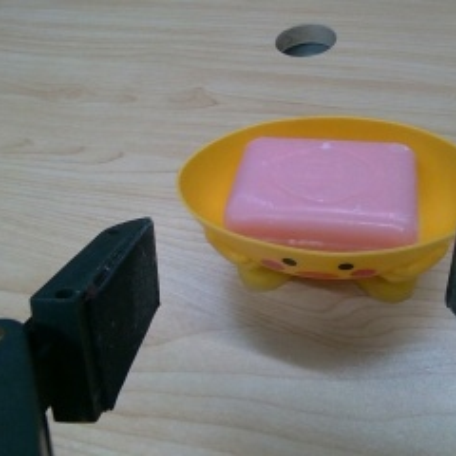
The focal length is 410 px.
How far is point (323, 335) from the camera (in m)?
0.187
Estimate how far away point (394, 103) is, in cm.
27.6
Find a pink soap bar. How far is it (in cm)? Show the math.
Position in the image: (323, 192)
Endpoints: (233, 191), (417, 198)
Apparent span = sqrt((417 - 233)^2 + (198 - 191)^2) = 184 px
Real span: about 7.4 cm
Distance from the camera = focal length * real span / apparent span = 410 * 7.4 / 184 = 16.5 cm
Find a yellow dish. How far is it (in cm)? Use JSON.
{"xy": [455, 185], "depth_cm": 17.4}
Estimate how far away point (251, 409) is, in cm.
17.3
